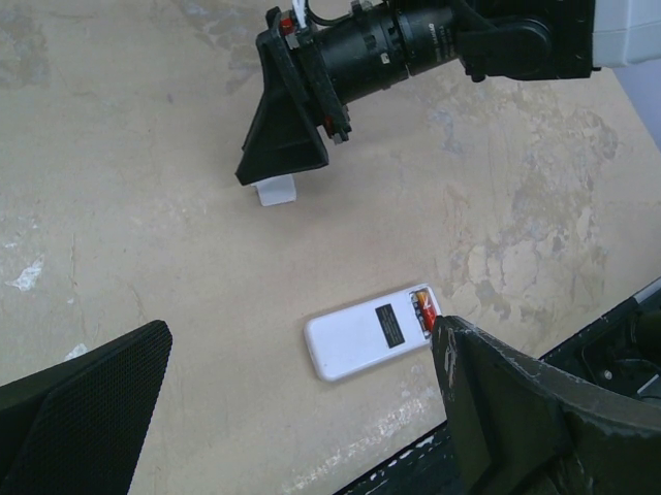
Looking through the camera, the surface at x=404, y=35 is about 30.1 cm away.
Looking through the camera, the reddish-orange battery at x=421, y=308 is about 41.4 cm away.
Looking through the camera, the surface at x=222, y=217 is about 38.7 cm away.
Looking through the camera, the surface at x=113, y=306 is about 33.6 cm away.
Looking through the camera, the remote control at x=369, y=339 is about 38.1 cm away.
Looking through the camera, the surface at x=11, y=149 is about 34.5 cm away.
